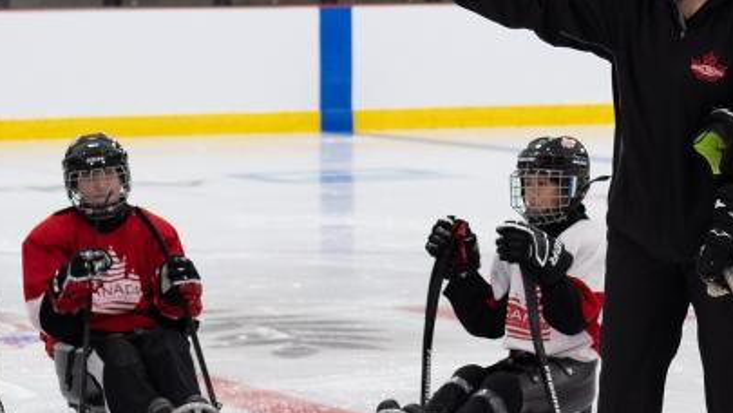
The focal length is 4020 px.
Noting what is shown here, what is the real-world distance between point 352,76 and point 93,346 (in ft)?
65.8

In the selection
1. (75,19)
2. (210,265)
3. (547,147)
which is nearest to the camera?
(547,147)

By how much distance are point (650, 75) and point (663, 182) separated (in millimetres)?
187

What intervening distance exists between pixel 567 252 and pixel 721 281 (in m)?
2.00

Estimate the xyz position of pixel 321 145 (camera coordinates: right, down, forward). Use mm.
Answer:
(-308, -413, 27447)

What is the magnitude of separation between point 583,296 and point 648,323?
2107mm

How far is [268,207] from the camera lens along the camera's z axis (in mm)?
20559

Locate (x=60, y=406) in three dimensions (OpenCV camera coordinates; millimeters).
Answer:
(-851, 557, 11224)

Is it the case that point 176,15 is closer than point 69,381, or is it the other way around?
point 69,381

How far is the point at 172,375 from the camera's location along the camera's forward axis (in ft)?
31.4

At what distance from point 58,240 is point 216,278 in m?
6.21

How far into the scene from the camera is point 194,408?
9195 mm

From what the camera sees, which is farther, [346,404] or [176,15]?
[176,15]

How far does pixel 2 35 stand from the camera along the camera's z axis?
28.3 metres

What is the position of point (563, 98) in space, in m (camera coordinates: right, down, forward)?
(1.47, -0.80, 30.05)

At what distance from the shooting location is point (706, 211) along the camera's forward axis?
274 inches

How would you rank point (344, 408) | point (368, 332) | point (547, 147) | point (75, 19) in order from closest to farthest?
1. point (547, 147)
2. point (344, 408)
3. point (368, 332)
4. point (75, 19)

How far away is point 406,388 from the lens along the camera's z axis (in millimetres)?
11677

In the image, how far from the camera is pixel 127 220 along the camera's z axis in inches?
390

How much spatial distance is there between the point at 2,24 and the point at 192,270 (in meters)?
18.9

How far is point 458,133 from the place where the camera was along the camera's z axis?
29.2m

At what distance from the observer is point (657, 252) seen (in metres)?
7.02

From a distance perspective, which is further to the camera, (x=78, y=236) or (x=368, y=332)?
(x=368, y=332)
